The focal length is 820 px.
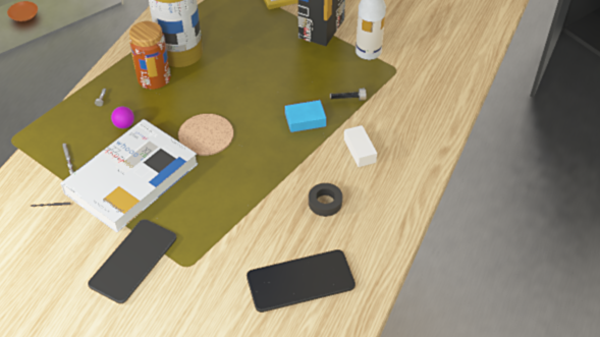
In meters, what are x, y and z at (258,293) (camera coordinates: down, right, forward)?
(0.193, -0.064, 1.260)

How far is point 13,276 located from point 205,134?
1.340 feet

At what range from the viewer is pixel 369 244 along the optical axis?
1.330 metres

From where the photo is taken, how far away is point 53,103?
9.265 feet

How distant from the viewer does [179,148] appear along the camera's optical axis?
142.9 centimetres

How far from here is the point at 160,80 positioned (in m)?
1.546

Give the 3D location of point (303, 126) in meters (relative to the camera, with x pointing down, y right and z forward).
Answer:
(-0.076, 0.005, 1.487)

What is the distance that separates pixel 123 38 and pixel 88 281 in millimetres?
584

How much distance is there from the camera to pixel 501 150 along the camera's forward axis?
2.683m

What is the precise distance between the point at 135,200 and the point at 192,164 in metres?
0.126

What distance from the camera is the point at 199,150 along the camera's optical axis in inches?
57.38

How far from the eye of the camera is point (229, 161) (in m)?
1.446

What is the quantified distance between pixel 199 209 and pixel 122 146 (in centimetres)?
18.5

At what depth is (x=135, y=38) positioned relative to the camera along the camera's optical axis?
1474 millimetres

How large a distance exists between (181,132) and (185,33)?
0.657 ft

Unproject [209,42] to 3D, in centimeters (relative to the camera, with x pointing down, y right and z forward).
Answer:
(-25.4, -18.2, 165.1)

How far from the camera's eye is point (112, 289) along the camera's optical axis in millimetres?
1265
